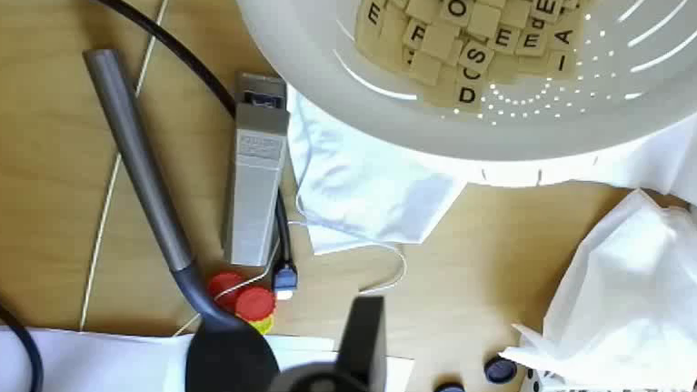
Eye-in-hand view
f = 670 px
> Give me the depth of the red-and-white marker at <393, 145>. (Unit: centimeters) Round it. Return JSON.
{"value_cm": null}
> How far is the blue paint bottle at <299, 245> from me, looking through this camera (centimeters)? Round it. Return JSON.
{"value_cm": null}
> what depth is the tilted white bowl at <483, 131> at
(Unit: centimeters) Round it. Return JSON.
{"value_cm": 26}
